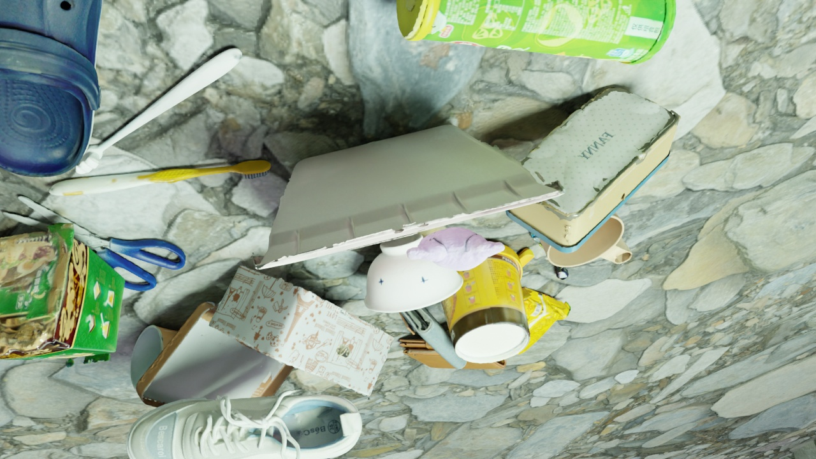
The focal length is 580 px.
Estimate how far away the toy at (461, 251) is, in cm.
54.6
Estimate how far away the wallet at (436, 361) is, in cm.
88.0
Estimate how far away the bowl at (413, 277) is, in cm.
67.4
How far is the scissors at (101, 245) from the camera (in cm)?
58.4
